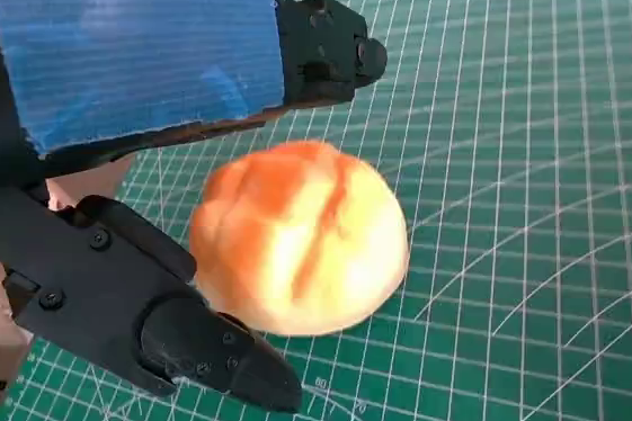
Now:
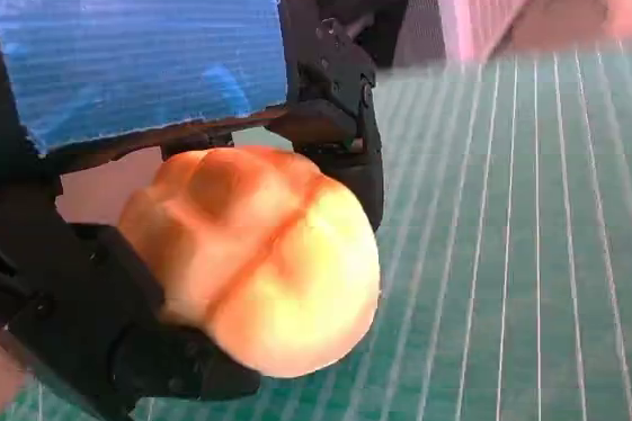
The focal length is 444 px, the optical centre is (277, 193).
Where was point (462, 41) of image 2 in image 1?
out of view
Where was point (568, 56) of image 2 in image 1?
out of view
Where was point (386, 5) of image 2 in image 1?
out of view
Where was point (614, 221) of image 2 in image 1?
[538, 125]
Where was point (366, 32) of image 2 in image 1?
out of view
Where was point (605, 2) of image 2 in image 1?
out of view
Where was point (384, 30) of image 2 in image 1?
out of view
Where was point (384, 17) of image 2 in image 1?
out of view
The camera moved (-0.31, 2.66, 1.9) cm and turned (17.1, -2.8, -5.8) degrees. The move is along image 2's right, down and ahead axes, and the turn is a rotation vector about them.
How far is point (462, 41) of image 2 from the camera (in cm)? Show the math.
In image 1: out of view, so can't triangulate
Estimated depth: about 138.4 cm
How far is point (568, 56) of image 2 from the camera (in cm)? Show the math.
In image 1: out of view, so can't triangulate
Estimated depth: about 24.7 cm
